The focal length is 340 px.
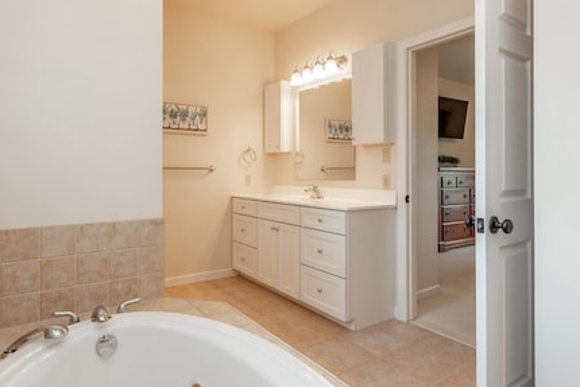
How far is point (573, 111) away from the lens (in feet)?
4.23

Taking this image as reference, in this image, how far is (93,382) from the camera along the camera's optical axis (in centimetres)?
119

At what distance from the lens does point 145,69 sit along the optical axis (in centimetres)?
157

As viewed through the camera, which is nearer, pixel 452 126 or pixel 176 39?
pixel 176 39

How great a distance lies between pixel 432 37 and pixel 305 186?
1621mm

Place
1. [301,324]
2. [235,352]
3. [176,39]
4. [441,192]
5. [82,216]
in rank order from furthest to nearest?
[441,192] > [176,39] > [301,324] > [82,216] > [235,352]

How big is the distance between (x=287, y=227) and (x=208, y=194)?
96 cm

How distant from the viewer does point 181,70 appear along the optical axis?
3.09m

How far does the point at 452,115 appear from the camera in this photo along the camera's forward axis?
5370mm

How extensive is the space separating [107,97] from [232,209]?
2.12 meters

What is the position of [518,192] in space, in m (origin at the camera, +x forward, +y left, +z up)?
(1.59, -0.92, 0.02)

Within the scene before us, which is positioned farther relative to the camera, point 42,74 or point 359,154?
point 359,154

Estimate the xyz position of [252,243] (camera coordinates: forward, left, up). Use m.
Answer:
(3.24, 0.38, -0.46)

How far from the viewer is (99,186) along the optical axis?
1.48 metres

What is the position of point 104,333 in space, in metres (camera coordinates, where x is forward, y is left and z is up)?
(1.21, 0.70, -0.52)

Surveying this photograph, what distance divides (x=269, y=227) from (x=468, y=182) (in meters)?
3.77

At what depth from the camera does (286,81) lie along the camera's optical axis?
3484mm

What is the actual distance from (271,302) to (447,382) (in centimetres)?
136

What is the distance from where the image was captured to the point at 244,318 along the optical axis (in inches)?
58.1

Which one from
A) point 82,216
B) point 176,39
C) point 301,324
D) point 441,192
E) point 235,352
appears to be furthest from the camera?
point 441,192

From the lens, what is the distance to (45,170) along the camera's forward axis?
4.40ft

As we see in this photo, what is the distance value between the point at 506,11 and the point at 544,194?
0.73m
